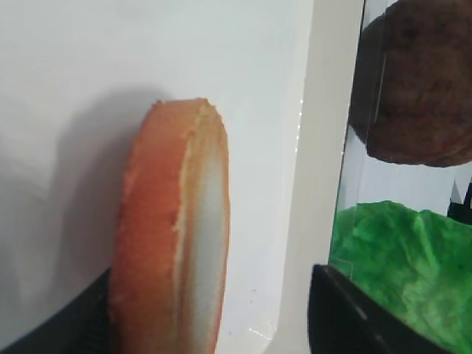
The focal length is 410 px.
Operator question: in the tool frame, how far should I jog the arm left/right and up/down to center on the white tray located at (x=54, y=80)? 4.9 centimetres to the left / 5.4 centimetres up
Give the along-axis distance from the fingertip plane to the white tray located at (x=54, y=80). 2.3 centimetres
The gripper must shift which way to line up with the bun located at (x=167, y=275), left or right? left
